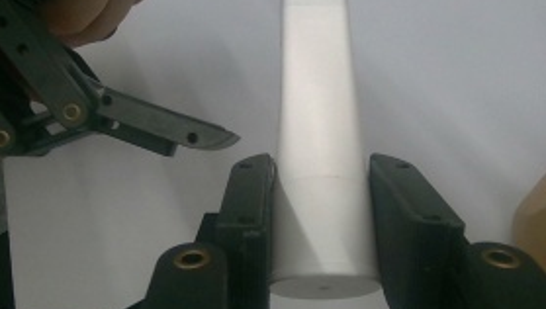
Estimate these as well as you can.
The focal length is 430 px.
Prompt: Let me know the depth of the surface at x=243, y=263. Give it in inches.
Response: 2.5 in

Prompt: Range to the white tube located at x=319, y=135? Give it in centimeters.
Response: 8.8 cm

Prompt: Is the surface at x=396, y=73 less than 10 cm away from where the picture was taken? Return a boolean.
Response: false

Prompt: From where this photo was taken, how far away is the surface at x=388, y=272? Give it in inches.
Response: 3.0 in

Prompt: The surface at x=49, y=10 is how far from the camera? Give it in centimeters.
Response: 16.5 cm

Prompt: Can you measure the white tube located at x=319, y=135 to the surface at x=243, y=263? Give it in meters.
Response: 0.035 m

